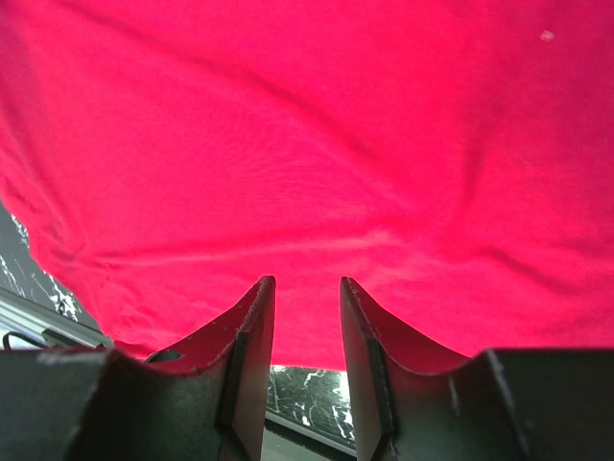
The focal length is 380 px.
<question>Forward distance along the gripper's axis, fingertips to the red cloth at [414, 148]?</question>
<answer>3.3 inches</answer>
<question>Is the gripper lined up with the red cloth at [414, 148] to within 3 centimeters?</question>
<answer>no</answer>
